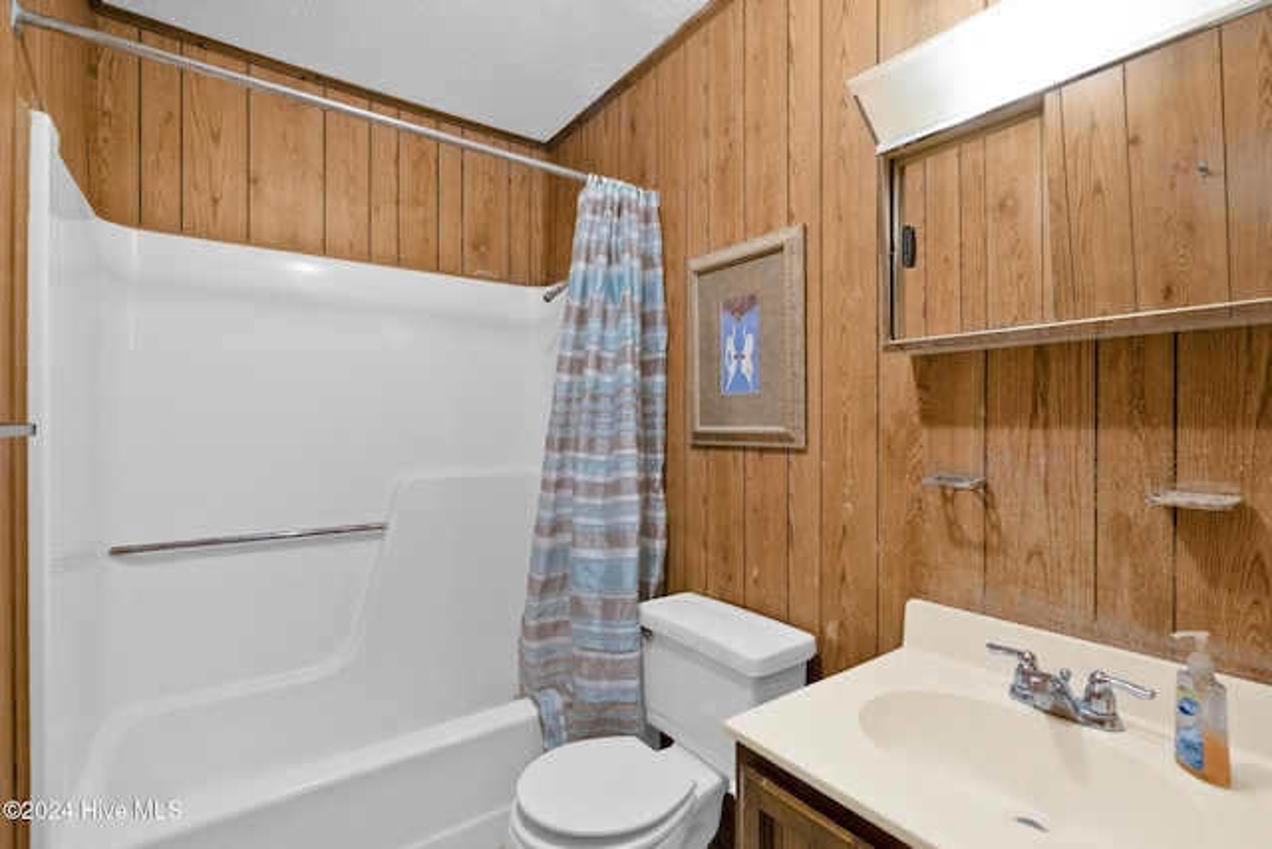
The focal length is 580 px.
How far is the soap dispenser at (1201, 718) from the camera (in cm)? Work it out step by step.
Edge pixels: (1201, 631), (1204, 782)
Physical size ≈ 20.2 cm
Size in the image = √((1204 - 1201)² + (782 - 631)²) = 151 px
Depth = focal length × physical size / size in the image = 580 × 20.2 / 151 = 77.6 cm
